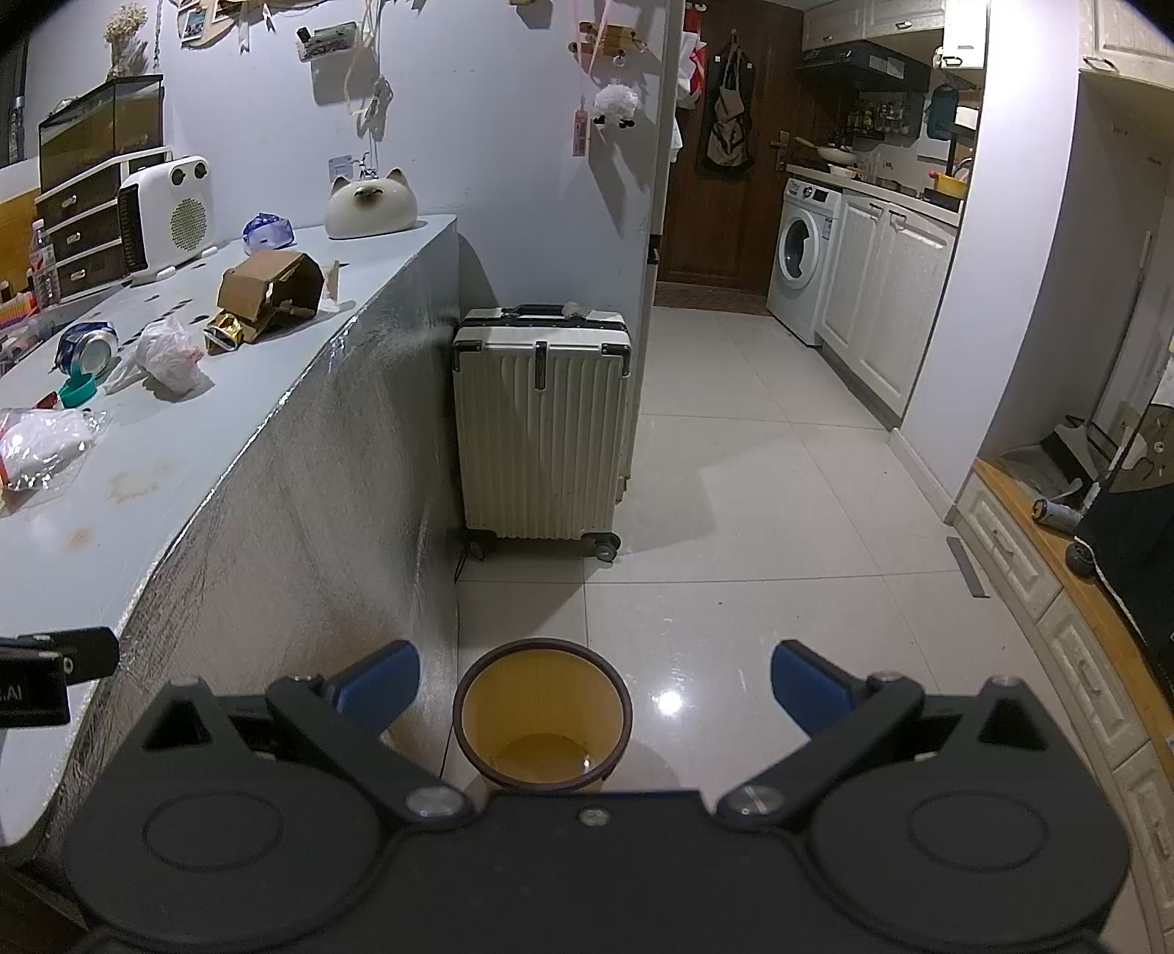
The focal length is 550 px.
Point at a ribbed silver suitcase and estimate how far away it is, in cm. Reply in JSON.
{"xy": [540, 382], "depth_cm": 101.5}
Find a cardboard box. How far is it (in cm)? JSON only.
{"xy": [275, 282], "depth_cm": 43.0}
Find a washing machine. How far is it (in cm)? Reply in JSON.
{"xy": [808, 230], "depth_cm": 236.8}
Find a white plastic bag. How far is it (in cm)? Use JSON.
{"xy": [165, 352], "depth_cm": 33.4}
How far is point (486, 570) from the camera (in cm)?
125.7
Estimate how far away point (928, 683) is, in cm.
104.8
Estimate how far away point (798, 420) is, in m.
1.967
